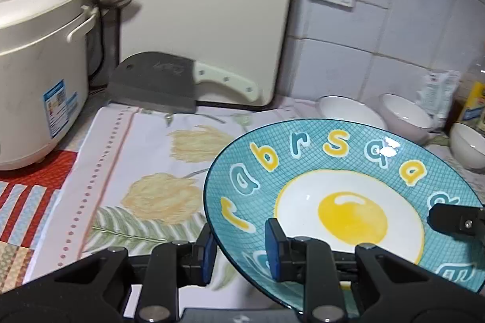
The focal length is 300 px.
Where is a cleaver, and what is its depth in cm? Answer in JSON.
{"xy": [160, 81], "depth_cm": 45.6}
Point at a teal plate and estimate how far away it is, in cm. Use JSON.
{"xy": [339, 183], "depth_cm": 21.7}
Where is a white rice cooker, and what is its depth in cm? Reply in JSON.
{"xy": [6, 60], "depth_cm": 22.4}
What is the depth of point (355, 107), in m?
0.47
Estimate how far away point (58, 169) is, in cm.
34.2
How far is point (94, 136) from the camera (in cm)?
38.8
